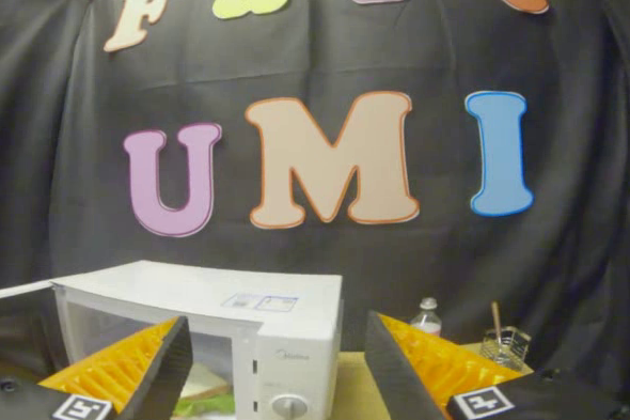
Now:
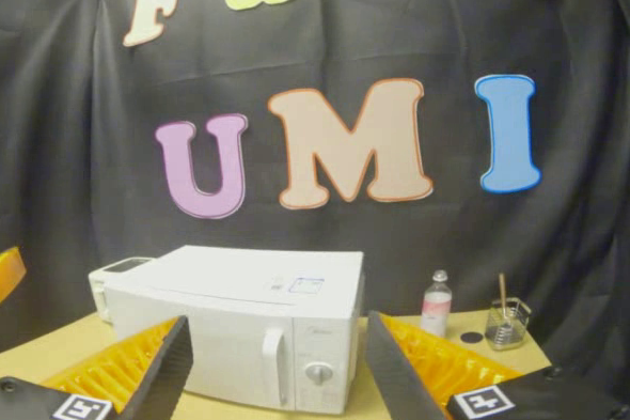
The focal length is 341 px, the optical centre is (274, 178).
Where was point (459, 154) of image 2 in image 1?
[448, 173]
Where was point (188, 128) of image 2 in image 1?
[158, 137]
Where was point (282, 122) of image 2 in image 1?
[259, 133]
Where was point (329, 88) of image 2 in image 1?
[312, 99]
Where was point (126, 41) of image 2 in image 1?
[107, 46]
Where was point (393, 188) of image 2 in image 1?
[376, 209]
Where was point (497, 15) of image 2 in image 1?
[487, 32]
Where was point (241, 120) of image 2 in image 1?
[216, 130]
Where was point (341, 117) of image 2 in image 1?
[322, 129]
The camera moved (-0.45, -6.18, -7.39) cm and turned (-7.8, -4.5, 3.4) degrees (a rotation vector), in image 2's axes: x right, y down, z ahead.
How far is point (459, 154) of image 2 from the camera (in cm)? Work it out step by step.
Match in image 1: (448, 173)
Lens distortion: too large to triangulate
Depth: about 68.0 cm
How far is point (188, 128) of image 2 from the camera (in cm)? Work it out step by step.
Match in image 1: (158, 137)
Lens distortion: too large to triangulate
Depth: about 90.6 cm
